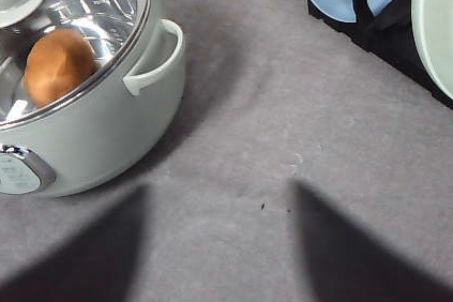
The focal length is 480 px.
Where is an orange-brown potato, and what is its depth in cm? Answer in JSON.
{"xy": [62, 61], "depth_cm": 46.5}
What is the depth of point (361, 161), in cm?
44.4
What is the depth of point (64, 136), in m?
0.400
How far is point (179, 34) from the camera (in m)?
0.422
